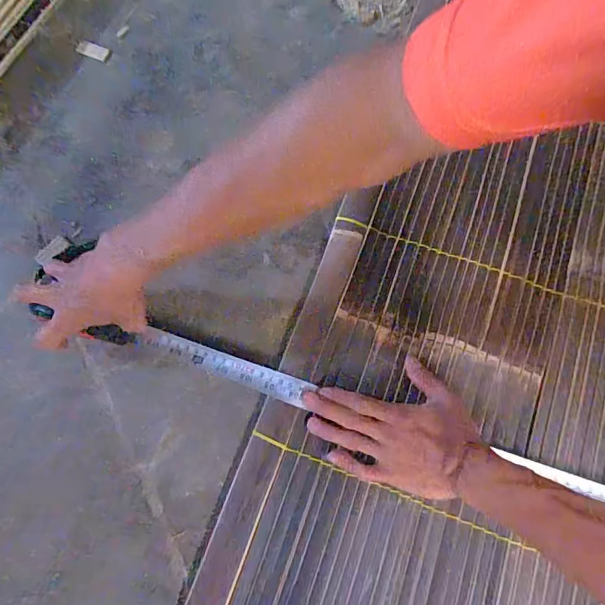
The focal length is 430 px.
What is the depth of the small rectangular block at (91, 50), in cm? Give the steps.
Endpoints: (77, 45), (109, 57)
Real size: about 4.2 cm
Size in the image = sqrt((109 - 77)^2 + (57 - 45)^2) = 34 px
Distance = focal length * real size / size in the image = 430 * 4.2 / 34 = 53.1 cm
